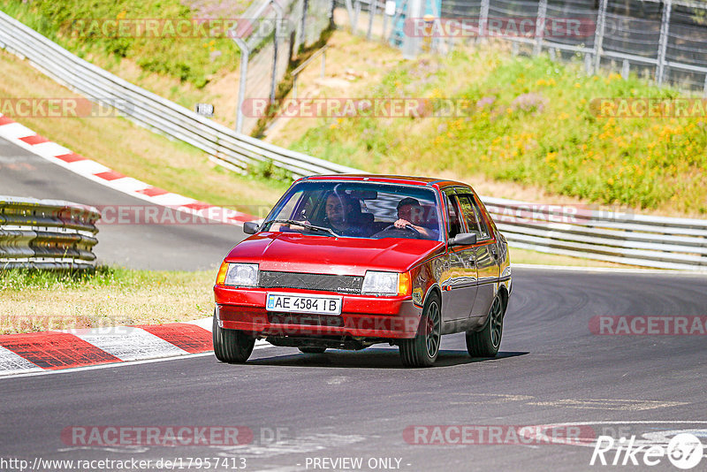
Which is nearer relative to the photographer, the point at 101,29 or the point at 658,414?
the point at 658,414

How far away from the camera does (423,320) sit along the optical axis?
901 centimetres

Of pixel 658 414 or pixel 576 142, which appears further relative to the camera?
pixel 576 142

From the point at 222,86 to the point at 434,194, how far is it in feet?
98.0

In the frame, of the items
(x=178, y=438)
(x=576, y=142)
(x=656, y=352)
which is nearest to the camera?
(x=178, y=438)

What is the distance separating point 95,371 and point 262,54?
2911 cm

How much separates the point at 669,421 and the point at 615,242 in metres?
19.5

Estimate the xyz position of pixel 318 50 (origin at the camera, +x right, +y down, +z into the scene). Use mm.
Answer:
(-1232, -6536, 40281)

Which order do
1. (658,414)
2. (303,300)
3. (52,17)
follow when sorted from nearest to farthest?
(658,414) < (303,300) < (52,17)

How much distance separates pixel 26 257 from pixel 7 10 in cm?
2975

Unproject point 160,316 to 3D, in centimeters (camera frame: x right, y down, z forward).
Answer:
(-196, 82, 1159)

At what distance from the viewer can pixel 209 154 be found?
3362 centimetres

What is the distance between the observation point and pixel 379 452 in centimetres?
585

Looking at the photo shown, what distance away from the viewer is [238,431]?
6312 mm

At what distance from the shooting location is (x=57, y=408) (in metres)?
6.90

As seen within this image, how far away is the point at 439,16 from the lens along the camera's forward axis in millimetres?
39188

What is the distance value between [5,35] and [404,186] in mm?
29861

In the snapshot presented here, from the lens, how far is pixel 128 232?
21.7m

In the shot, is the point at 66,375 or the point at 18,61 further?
the point at 18,61

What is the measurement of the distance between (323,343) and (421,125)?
2844cm

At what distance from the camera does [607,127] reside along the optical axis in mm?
34438

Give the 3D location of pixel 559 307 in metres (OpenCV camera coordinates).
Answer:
(2.85, 0.98, 15.78)

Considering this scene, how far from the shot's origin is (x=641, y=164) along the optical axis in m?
32.3
